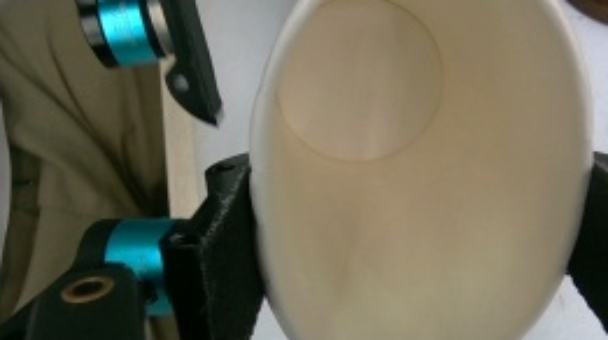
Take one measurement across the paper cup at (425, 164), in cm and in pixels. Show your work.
Real size ≈ 6.6 cm
Edge pixels: (252, 164), (590, 164)
Size in pixels = 590 - 252 = 338 px
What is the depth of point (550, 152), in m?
0.11
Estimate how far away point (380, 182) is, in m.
0.16
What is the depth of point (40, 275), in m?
0.30
